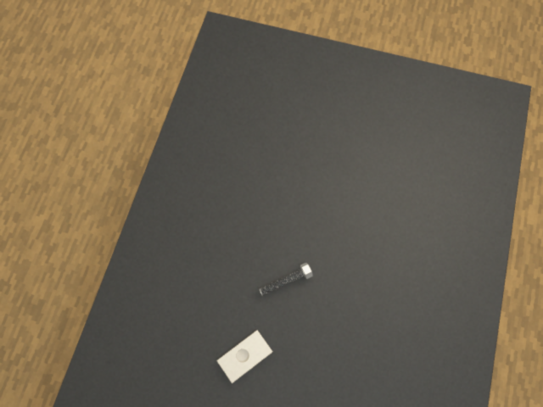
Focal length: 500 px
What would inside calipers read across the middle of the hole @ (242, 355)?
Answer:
Roughly 1.8 cm
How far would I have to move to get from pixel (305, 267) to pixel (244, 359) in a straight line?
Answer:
Roughly 15.0 cm
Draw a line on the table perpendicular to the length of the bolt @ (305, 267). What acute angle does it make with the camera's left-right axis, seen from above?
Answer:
Roughly 66°
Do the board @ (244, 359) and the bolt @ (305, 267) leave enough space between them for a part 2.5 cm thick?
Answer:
Yep
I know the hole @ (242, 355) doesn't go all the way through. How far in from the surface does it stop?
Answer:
Roughly 0.6 cm
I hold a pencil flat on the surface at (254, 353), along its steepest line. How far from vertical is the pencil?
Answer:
Roughly 90°
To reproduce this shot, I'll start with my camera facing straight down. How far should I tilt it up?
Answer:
Roughly 18°
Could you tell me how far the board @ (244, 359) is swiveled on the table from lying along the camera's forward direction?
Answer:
Roughly 55°
